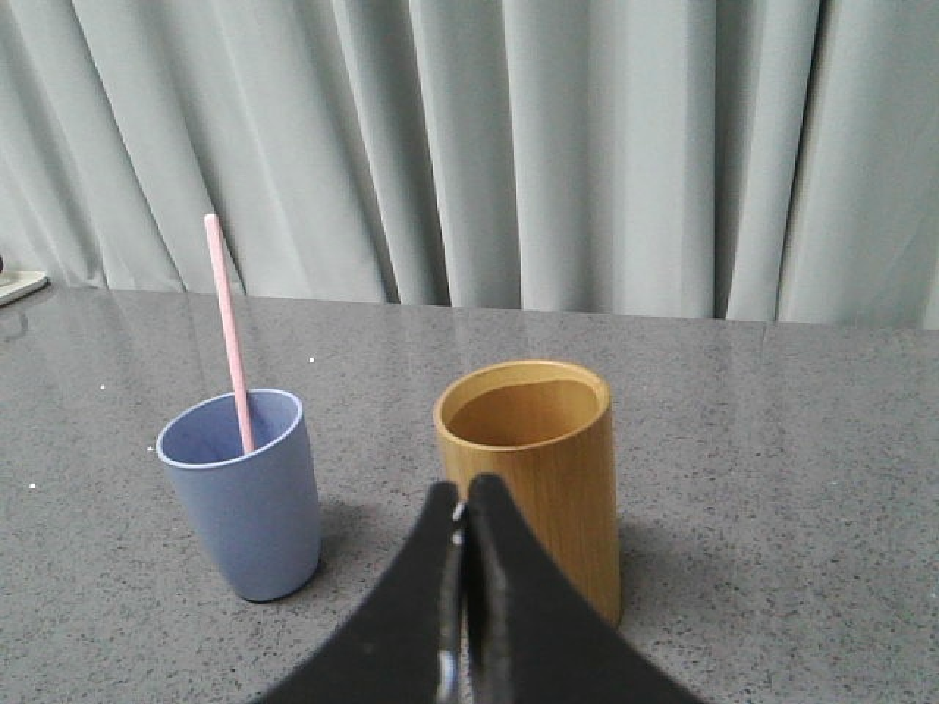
Prompt: Where should a highlight box go to cover the matte light blue-grey tumbler cup, right or left?
Response: left

Prompt: From the camera's view, does putting your hand on the left side of the matte light blue-grey tumbler cup and pushing move the matte light blue-grey tumbler cup toward the bamboo cylinder seen at (x=530, y=421)?
Response: yes

